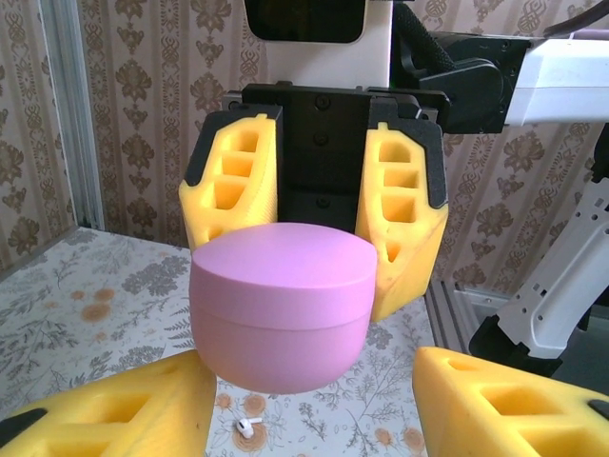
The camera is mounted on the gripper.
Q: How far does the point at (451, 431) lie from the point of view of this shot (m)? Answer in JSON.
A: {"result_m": 0.07}
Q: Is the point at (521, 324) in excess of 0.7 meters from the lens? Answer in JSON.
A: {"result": false}
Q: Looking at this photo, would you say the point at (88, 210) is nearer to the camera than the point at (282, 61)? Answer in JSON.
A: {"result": false}
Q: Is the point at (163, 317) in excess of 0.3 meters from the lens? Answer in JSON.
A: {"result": true}
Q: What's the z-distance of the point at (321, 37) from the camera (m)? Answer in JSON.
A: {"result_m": 0.14}
